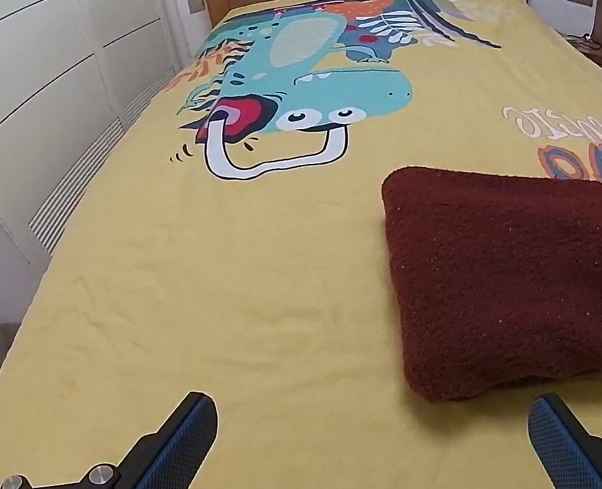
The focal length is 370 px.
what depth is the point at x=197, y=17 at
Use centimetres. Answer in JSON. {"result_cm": 170.2}
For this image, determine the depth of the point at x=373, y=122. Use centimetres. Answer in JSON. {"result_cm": 62.7}
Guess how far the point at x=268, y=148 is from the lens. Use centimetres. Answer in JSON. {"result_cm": 62.7}
